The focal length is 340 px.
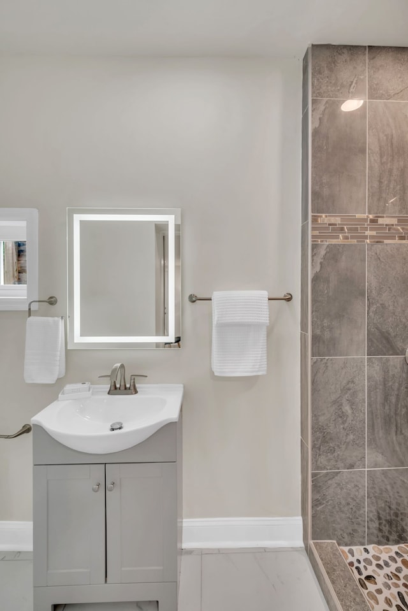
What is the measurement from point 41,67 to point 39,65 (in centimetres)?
2

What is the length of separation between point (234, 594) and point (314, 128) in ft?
7.06

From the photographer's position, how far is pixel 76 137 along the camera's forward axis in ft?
5.72

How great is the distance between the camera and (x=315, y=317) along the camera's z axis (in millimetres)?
1665

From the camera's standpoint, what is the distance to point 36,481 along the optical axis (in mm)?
1363

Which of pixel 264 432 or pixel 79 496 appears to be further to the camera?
pixel 264 432

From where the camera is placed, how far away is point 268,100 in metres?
1.76

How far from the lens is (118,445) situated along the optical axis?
1.32 meters

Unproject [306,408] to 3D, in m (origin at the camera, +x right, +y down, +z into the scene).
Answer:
(0.51, 0.51, 1.71)

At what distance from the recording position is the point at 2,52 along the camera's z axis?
171 cm

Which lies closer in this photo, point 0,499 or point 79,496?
point 79,496

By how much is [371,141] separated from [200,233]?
94 cm

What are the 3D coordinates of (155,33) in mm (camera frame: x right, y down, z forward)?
(-225, -1256, 1579)

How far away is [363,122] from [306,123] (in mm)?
267

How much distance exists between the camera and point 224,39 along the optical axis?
1623 mm

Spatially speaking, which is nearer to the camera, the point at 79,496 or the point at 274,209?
the point at 79,496

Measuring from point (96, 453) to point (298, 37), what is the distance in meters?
2.06

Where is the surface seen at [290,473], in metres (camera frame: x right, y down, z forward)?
(0.46, 0.88, 1.80)

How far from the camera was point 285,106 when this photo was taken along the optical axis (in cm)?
177

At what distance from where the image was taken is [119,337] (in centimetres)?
176

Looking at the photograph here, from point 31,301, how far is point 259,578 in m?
1.70
